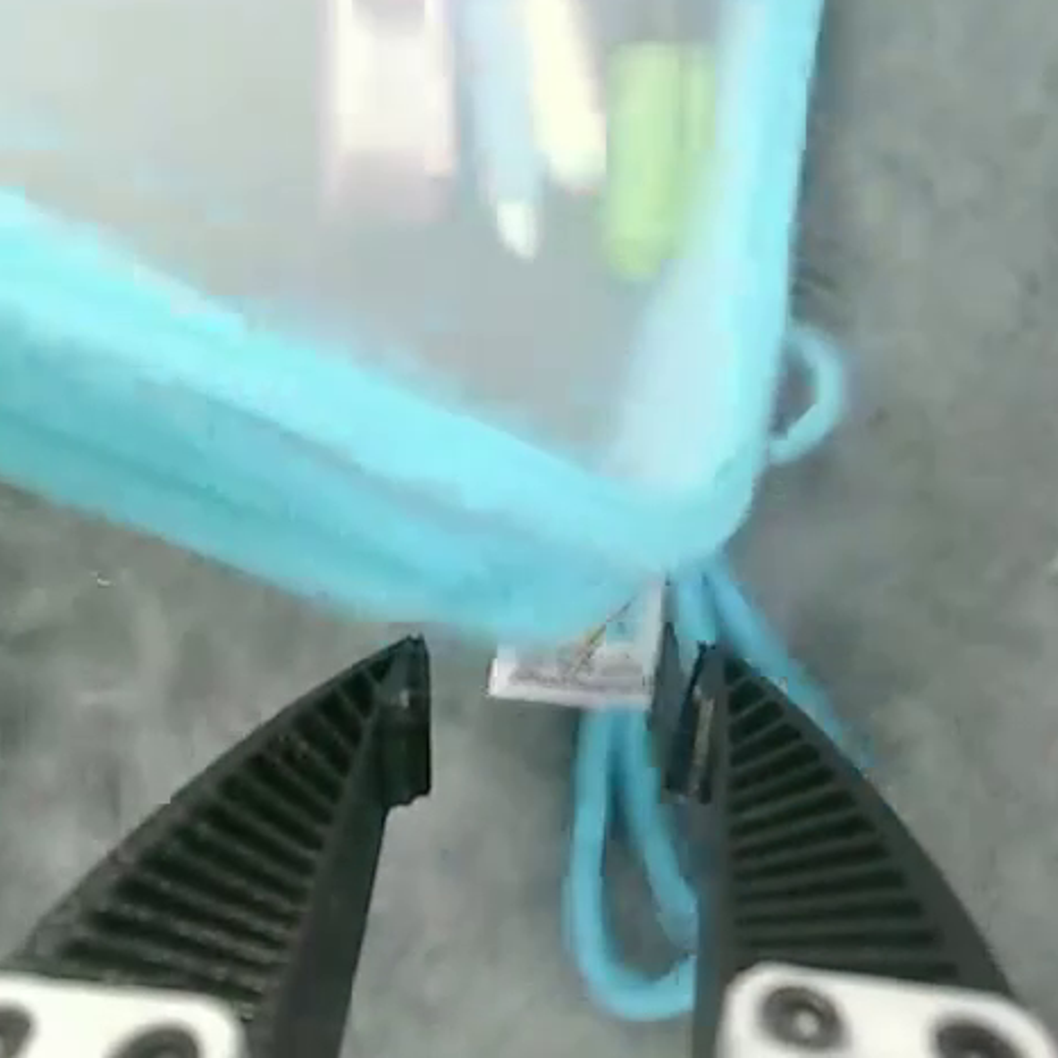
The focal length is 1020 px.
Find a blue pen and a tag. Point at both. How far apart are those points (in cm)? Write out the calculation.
Blue pen: at (489, 1), depth ≈ 20.0 cm
Tag: at (605, 670), depth ≈ 17.3 cm
Offset in the image plane ≈ 12.8 cm
Depth offset = 20.0 - 17.3 = 2.7 cm
Distance = √(offset in the image plane² + depth offset²) = √(12.8² + 2.7²) = 13.1 cm
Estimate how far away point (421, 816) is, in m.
0.174
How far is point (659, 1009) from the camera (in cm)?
17.3
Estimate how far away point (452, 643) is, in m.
0.179
